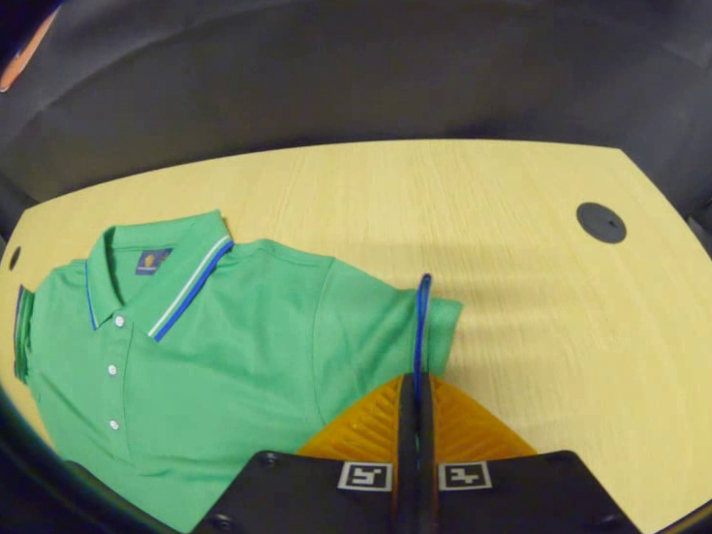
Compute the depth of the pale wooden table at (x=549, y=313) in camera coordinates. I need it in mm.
172
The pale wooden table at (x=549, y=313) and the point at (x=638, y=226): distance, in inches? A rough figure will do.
7
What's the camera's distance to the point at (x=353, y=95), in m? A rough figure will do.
0.27
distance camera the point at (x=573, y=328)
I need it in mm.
162
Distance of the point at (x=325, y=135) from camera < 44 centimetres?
Yep
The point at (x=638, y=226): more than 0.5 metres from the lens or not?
Nope
